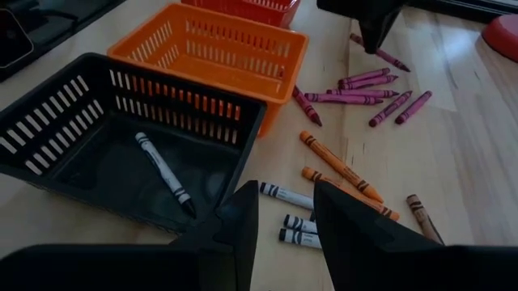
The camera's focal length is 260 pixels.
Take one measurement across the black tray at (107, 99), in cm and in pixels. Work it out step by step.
True size ~ 15.3 cm
Edge pixels: (18, 101), (240, 174)
Size in the image = sqrt((240 - 18)**2 + (174 - 101)**2) = 234 px
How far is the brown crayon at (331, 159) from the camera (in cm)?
22.4
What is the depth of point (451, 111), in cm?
31.0
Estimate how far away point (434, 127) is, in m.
0.29
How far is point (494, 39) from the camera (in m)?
0.43
